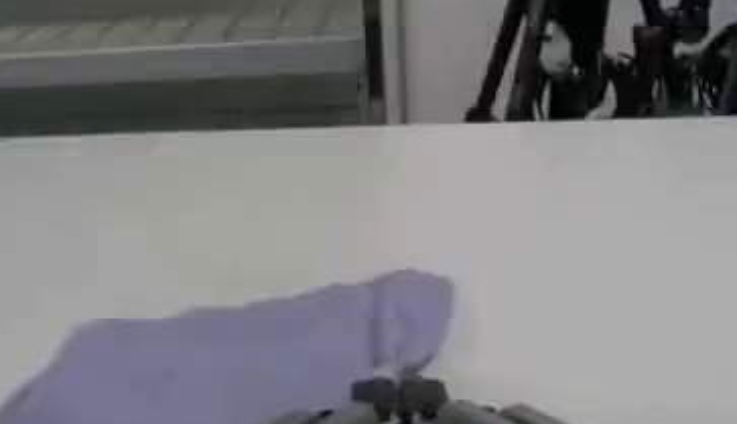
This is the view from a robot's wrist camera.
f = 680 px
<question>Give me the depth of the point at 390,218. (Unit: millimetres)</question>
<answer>Close to 323 millimetres.</answer>
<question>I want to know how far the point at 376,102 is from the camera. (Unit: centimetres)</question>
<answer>Depth: 72.6 centimetres.</answer>
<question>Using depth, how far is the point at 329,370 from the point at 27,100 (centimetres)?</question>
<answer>Approximately 115.0 centimetres.</answer>
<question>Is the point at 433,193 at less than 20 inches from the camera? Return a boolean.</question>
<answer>true</answer>
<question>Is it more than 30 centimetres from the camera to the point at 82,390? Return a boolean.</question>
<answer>false</answer>
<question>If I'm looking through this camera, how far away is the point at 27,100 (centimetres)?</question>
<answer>About 119.5 centimetres.</answer>
